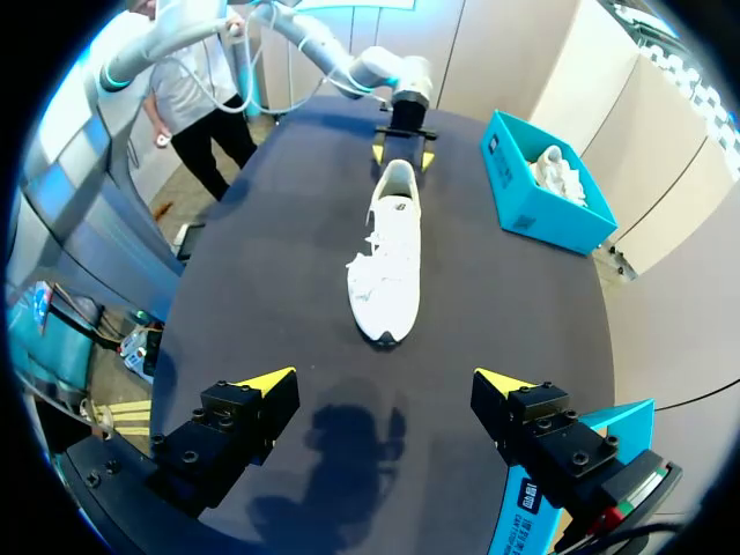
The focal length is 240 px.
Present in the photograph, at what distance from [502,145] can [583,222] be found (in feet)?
0.89

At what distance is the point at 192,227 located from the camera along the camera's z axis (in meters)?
0.86

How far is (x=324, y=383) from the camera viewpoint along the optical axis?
323 millimetres

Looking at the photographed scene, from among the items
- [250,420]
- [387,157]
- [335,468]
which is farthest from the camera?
[387,157]

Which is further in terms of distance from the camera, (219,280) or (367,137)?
(367,137)

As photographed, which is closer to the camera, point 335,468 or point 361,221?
point 335,468

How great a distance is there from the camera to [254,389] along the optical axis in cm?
8.1

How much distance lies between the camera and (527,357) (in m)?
0.37

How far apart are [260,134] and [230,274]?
2.19 metres

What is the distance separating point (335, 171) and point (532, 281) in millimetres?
493

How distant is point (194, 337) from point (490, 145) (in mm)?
820

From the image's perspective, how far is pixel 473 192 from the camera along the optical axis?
1.738ft

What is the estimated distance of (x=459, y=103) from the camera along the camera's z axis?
1.46 meters

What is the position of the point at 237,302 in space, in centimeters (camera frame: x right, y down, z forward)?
(-25.1, 3.0, 35.7)

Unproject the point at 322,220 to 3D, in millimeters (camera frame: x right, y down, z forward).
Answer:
(-123, -123, 445)

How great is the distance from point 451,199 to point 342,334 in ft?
1.22

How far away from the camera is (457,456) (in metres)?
0.29

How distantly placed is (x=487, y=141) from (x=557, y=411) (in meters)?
0.73

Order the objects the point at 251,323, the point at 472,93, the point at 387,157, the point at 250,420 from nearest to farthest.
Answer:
1. the point at 250,420
2. the point at 251,323
3. the point at 387,157
4. the point at 472,93

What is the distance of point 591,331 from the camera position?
1.327 feet

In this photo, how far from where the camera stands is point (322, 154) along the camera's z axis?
53.6 cm

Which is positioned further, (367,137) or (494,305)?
(367,137)

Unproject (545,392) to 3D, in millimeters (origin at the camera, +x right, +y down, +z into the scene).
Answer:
(59, 40, 70)
